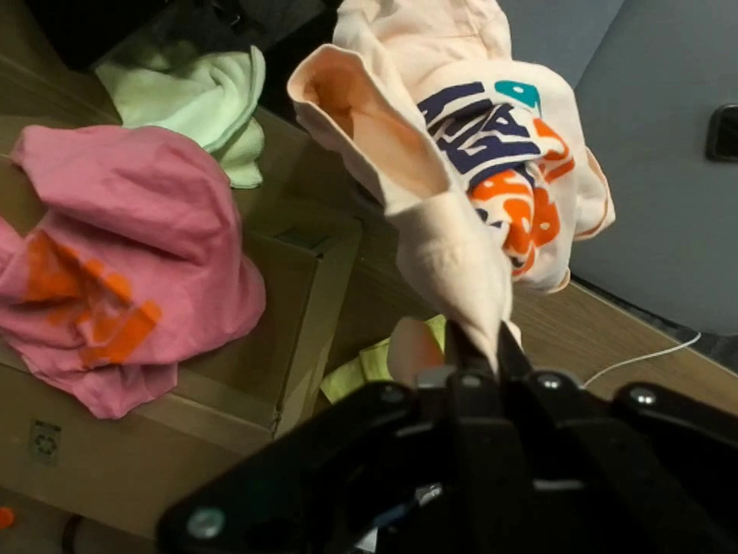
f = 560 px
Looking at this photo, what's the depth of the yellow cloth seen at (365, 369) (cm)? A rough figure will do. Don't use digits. seventy-nine centimetres
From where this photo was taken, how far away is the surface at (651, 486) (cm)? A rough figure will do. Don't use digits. nine centimetres
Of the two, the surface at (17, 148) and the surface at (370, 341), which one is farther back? the surface at (370, 341)
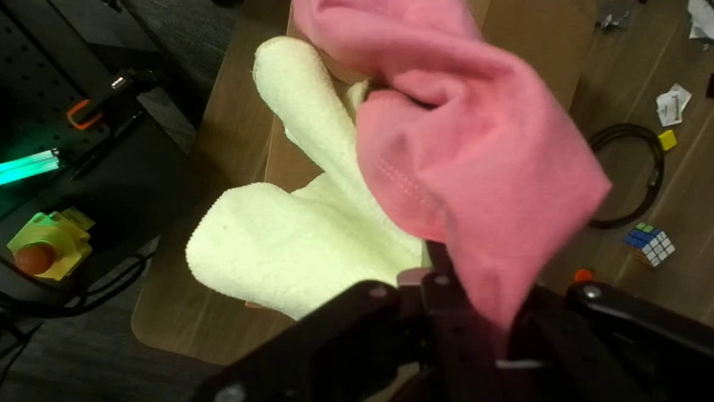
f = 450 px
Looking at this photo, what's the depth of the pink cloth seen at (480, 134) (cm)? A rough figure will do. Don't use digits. fourteen centimetres
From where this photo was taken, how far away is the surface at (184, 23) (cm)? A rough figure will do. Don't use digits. one hundred thirty-five centimetres
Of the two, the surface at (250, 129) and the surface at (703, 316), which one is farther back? the surface at (703, 316)
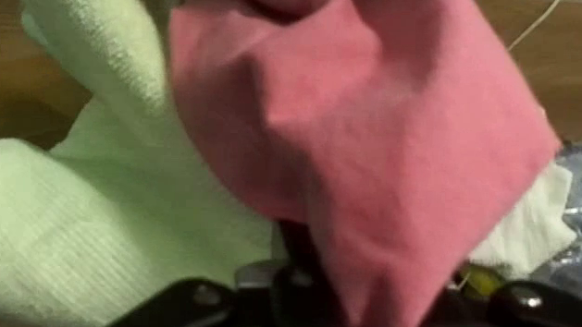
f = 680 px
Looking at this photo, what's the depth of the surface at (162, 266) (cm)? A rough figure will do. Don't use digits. sixteen centimetres
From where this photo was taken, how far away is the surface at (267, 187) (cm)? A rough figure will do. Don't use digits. fifteen centimetres
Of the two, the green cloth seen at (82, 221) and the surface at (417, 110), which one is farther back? the green cloth seen at (82, 221)
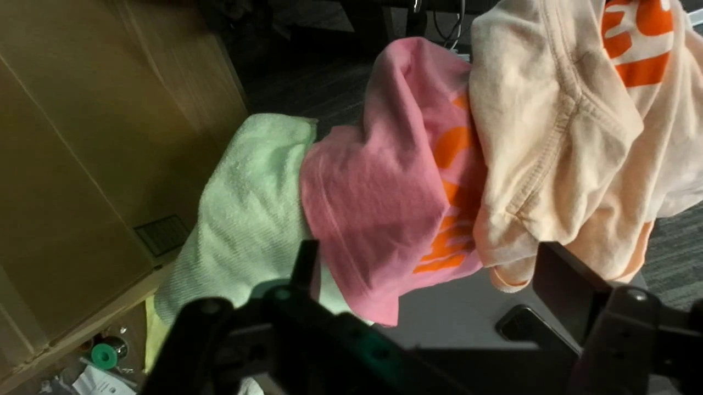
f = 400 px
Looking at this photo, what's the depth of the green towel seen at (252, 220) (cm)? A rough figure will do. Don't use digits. twenty-seven centimetres
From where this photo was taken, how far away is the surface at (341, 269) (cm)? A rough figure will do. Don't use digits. twenty-five centimetres
